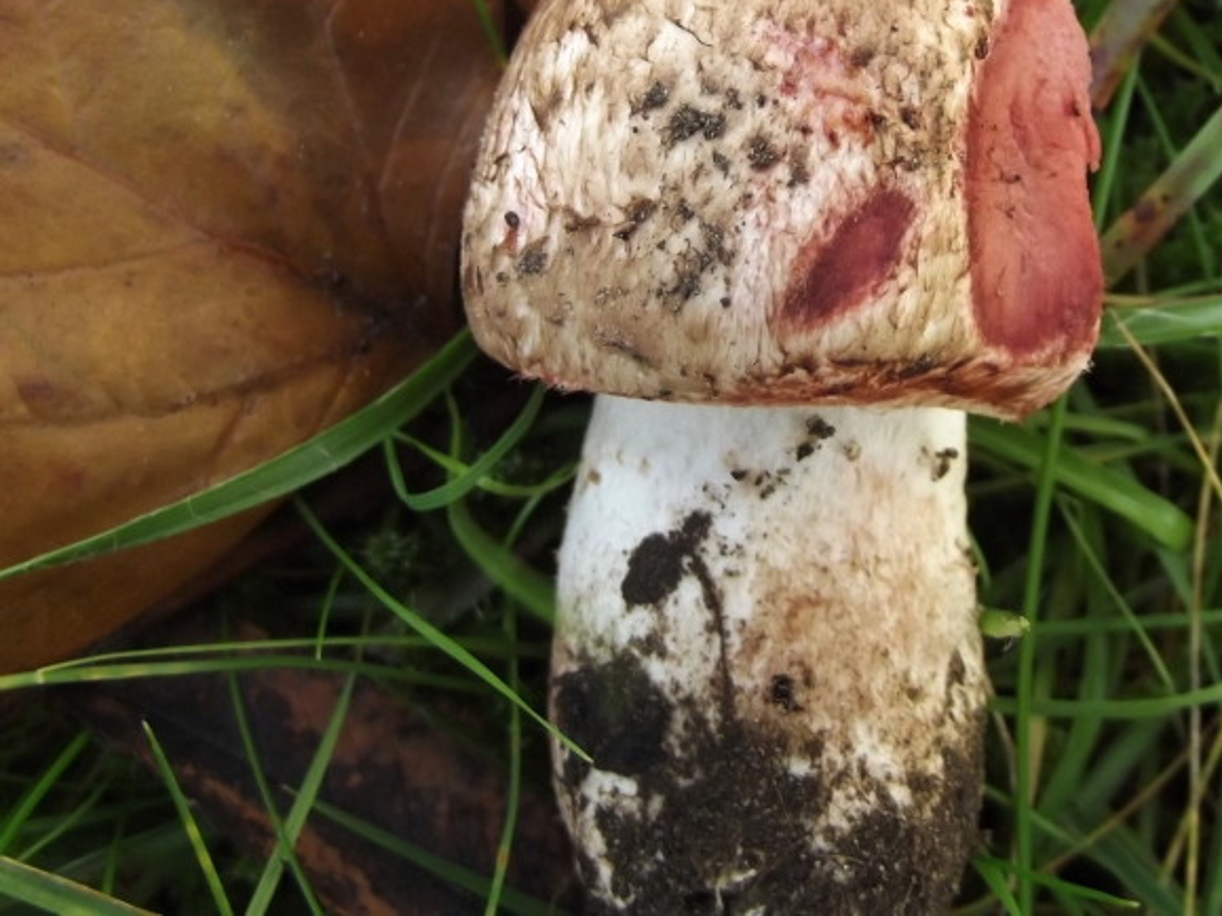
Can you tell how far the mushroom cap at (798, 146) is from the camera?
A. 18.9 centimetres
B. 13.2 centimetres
B.

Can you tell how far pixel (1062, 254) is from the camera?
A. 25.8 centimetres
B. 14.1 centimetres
B.

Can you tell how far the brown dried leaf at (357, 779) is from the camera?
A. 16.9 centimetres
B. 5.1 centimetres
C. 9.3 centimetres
A.

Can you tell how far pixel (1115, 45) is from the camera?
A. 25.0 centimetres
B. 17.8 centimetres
B.

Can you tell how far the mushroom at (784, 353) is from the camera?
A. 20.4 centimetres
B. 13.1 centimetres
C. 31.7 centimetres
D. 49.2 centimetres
B.

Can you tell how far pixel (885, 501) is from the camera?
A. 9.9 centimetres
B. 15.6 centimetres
B.

